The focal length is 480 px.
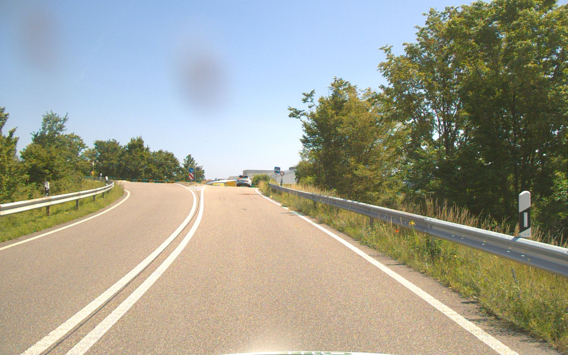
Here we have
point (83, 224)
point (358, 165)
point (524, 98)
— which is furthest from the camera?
point (358, 165)

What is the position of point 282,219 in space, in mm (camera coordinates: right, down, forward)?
(-235, 1507, 16720)

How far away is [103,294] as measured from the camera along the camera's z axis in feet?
20.6

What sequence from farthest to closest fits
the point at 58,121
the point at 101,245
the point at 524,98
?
the point at 58,121 > the point at 524,98 > the point at 101,245

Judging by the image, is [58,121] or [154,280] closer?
[154,280]

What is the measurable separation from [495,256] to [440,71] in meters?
14.3

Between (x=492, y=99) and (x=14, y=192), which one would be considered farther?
(x=14, y=192)

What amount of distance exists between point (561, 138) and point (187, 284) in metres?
10.9

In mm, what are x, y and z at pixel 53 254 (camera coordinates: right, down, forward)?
(-4764, 1537, 9688)

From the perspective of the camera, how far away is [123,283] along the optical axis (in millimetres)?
6908

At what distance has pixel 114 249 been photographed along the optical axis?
10168 mm

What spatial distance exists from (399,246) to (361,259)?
0.83m

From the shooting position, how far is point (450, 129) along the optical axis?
2078 centimetres

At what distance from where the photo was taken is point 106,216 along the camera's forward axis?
17915 millimetres

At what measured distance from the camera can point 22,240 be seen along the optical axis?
39.0ft

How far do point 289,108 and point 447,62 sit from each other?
59.5 ft

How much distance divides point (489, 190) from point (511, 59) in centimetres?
466

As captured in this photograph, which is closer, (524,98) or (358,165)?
(524,98)

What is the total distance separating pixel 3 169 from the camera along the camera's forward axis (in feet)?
57.8

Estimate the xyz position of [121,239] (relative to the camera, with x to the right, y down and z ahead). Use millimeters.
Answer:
(-4073, 1513, 11663)

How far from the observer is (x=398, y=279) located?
7.04 metres

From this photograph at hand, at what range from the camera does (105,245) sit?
10826mm

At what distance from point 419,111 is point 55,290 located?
17.0m
